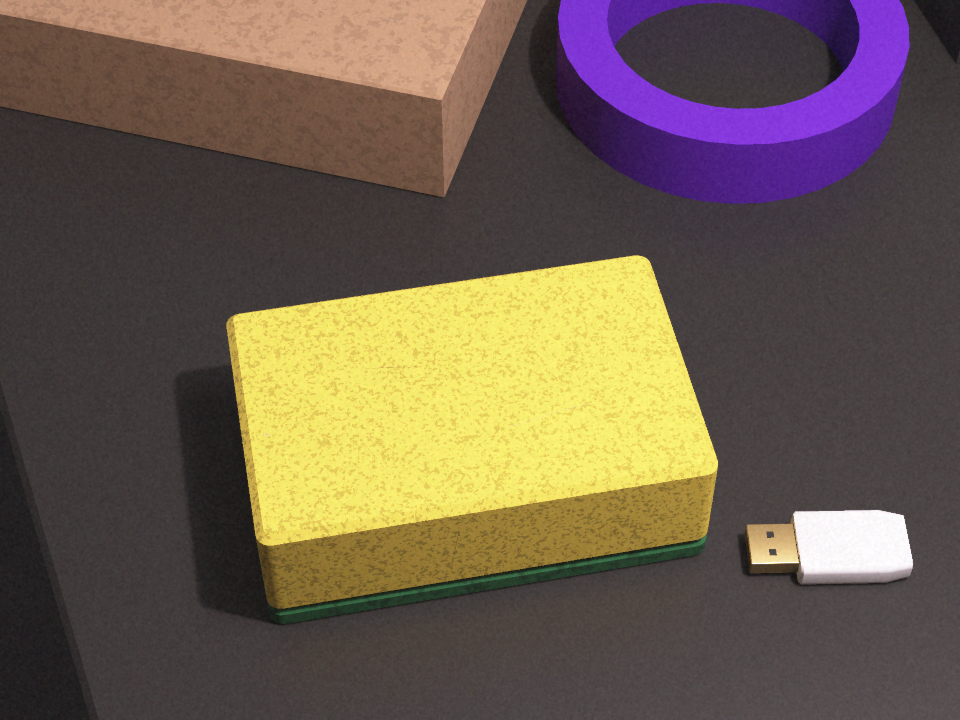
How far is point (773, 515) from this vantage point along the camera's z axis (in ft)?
1.557

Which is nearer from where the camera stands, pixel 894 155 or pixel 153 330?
pixel 153 330

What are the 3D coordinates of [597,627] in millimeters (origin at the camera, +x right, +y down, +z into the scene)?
(29, 66, 454)

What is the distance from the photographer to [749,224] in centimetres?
54.0

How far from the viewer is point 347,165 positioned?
0.548m

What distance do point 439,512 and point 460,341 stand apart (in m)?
0.051

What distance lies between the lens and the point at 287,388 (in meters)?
0.454

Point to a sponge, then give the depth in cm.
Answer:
(468, 437), 44.4 cm

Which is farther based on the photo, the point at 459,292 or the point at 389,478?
the point at 459,292

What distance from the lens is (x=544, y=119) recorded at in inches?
22.37

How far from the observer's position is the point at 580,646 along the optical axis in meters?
0.450

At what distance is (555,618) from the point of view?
1.494ft

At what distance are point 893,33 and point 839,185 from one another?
5.0 cm

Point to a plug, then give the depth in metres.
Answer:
[832,547], 0.459 metres

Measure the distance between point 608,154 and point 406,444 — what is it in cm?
14.7

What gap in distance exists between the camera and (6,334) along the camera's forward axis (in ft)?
1.688

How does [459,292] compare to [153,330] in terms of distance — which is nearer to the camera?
[459,292]

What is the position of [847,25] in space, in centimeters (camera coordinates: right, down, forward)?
(11.3, -10.3, 57.2)

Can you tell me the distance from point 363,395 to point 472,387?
2.7 centimetres
